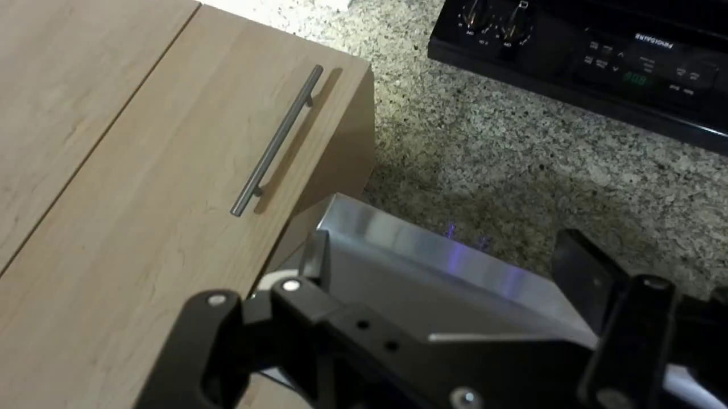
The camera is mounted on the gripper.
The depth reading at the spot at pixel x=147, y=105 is 51.7 centimeters.
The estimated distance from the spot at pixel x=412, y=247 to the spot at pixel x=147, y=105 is 40.6 centimeters.
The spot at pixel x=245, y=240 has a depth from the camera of 45.8 centimeters.
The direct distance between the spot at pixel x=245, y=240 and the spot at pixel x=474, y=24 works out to 62.2 centimeters.
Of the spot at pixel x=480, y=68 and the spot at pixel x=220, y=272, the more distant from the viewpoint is the spot at pixel x=480, y=68.
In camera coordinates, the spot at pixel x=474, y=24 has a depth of 80.5 centimeters.
